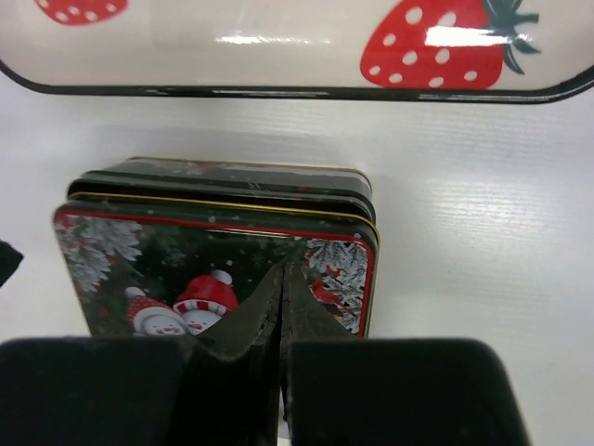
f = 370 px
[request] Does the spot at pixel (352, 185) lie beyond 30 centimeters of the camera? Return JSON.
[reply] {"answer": false}
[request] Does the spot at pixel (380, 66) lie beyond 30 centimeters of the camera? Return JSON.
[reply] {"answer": false}
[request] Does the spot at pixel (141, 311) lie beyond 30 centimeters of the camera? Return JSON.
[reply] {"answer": false}
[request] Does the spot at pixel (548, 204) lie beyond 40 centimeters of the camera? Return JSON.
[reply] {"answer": false}
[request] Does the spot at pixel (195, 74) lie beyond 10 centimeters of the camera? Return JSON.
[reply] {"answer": true}
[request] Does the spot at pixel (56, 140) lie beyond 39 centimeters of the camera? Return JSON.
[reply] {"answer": false}
